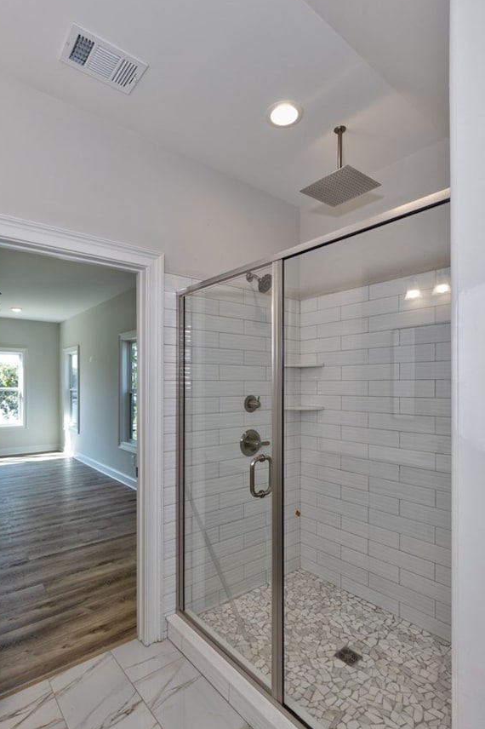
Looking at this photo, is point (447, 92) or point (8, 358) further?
point (8, 358)

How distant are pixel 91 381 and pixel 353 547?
5.17 metres

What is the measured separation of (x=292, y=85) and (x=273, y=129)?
0.30 meters

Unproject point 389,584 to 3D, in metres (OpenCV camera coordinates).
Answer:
(0.89, 1.33, 2.25)

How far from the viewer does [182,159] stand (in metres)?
2.28

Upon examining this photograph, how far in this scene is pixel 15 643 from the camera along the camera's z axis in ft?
6.60

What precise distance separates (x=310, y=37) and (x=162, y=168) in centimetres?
97

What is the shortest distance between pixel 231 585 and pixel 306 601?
49cm

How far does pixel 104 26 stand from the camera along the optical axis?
1.48 meters

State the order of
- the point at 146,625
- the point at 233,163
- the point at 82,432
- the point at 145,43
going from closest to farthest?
the point at 145,43
the point at 146,625
the point at 233,163
the point at 82,432

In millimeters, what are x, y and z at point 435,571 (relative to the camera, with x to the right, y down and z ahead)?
(1052, 1131, 2045)

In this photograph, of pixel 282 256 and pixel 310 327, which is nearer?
pixel 282 256

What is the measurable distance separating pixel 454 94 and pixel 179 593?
2.41 metres

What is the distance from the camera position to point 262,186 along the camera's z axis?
2643 millimetres

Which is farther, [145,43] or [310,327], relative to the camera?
[310,327]

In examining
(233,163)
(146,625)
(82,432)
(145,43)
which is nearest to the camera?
(145,43)

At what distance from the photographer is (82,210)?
188 centimetres

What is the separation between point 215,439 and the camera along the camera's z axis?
2251mm

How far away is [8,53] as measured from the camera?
158 centimetres

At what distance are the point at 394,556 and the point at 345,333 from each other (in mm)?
1388

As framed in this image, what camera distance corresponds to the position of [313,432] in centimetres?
244

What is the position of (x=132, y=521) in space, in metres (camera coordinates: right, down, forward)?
(-1.16, 1.66, 3.89)

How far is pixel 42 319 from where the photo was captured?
7.52m
